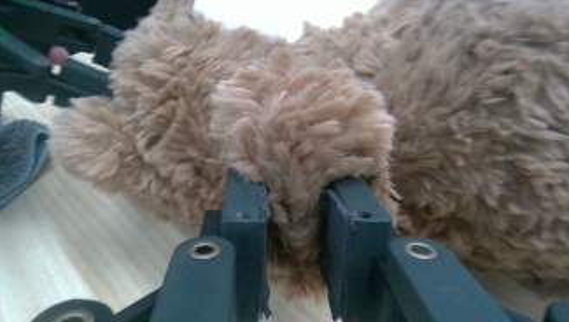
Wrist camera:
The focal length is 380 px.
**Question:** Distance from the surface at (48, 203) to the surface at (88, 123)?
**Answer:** Close to 12.7 cm.

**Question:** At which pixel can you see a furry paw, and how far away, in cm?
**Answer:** (298, 123), 9.5 cm

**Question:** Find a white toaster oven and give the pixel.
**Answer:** No white toaster oven in view, so I can't say.

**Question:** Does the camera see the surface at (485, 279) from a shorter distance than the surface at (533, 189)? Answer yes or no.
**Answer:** no

